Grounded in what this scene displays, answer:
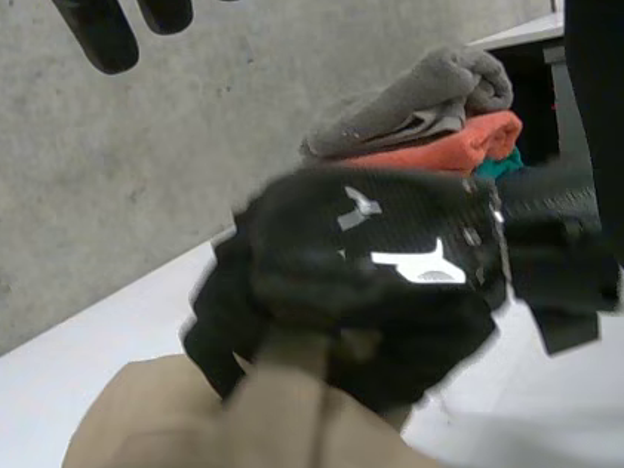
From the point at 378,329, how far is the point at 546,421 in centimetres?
19.1

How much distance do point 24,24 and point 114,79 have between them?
12.6cm

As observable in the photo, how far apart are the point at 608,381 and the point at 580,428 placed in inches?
1.91

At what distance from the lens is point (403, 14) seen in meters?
1.40

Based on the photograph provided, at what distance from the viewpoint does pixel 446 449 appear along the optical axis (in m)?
0.34

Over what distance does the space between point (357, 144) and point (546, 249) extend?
396mm

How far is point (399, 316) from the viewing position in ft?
0.68

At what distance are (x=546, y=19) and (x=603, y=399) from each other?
6.194 feet

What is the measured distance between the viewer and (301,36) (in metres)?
1.08

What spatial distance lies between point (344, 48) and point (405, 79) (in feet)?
2.19

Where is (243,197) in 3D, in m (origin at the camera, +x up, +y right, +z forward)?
(0.061, -0.111, 0.966)

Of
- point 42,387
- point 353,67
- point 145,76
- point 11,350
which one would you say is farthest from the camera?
point 353,67

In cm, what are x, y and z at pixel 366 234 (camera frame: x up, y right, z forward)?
(0.0, 2.0, 21.3)

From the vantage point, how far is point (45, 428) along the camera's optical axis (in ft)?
1.59

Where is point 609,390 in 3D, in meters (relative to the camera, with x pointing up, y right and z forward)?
(-0.096, 0.183, 0.352)

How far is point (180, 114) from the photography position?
0.86 meters

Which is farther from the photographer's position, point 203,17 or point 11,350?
point 203,17

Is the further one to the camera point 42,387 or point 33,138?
point 33,138

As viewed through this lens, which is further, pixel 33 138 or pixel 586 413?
pixel 33 138

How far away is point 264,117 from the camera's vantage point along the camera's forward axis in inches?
39.54

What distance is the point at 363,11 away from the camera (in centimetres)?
125.6

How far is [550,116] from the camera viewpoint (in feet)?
5.91

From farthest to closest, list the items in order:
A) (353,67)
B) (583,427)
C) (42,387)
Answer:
(353,67), (42,387), (583,427)
